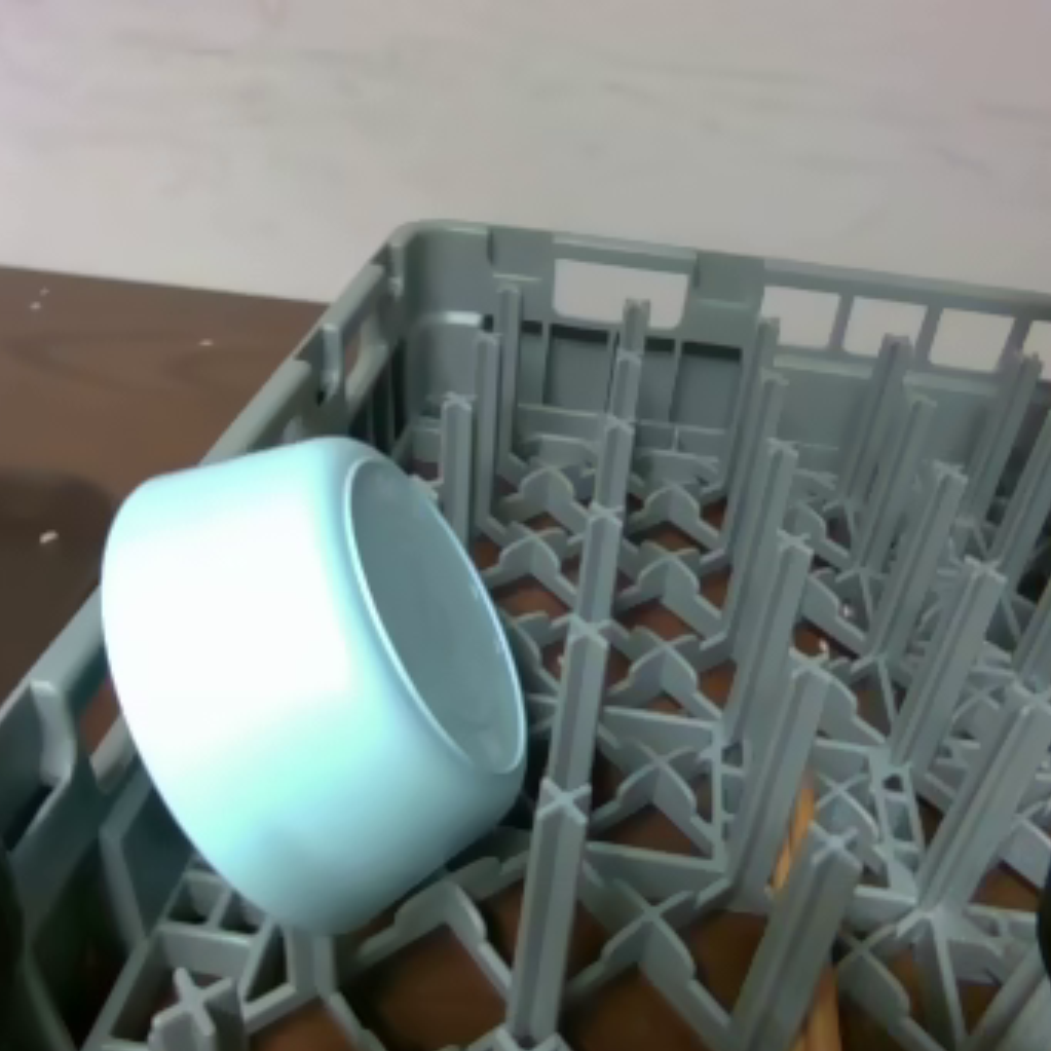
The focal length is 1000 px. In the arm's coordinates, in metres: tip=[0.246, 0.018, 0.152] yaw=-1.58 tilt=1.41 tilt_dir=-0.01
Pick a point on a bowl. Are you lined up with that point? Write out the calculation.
Bowl: pixel (300, 695)
Spot straight below the gripper: below the image
Offset right in the image ~ -0.042 m
Offset up in the image ~ 0.084 m
Image right, in the arm's axes = (cos(yaw), sin(yaw)) = (cos(-1.58), sin(-1.58)) = (-0.009, -1.000)
Image up, in the arm's axes = (-sin(yaw), cos(yaw)) = (1.000, -0.009)
Move = offset right * image right + offset up * image up = -0.042 * (-0.009, -1.000) + 0.084 * (1.000, -0.009) = (0.084, 0.041) m
New position = tip + move = (0.246, 0.018) + (0.084, 0.041) = (0.330, 0.059) m
Distance to move = sqrt(0.084**2 + 0.041**2) = 0.093 m
Lined up (within 0.02 m)? 0.093 >= 0.02, so no
